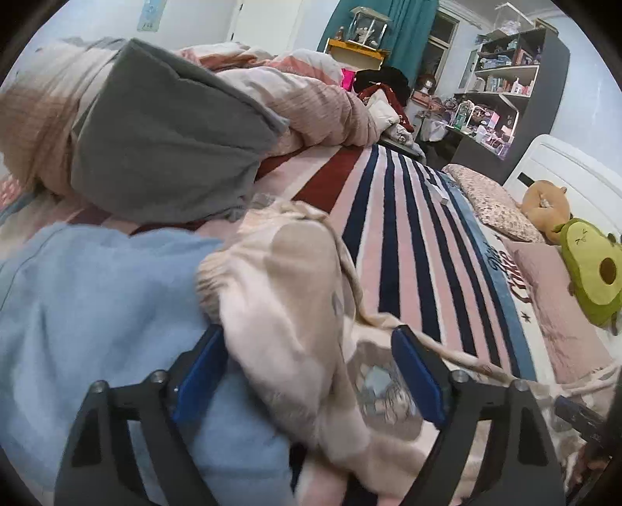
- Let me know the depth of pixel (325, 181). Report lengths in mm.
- 522 millimeters
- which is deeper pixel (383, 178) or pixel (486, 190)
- pixel (486, 190)
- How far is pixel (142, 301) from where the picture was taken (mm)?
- 109 millimeters
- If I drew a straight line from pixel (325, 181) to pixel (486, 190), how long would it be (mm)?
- 892 millimeters
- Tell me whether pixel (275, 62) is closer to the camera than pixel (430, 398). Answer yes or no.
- no
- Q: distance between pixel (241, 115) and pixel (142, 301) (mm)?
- 269 millimeters
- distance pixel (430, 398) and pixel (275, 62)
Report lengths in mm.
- 737 millimeters
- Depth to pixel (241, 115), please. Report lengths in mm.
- 267 millimeters
